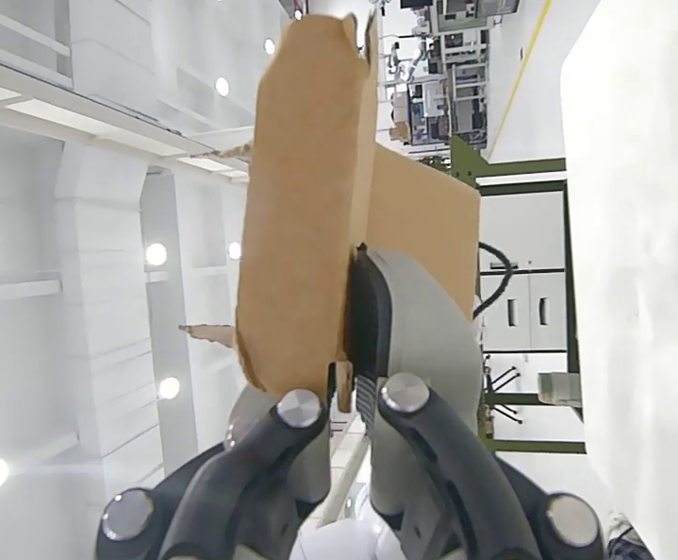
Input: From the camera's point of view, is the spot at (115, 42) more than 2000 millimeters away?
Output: yes
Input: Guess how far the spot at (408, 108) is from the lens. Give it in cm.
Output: 526
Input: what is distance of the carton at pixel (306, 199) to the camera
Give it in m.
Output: 0.10
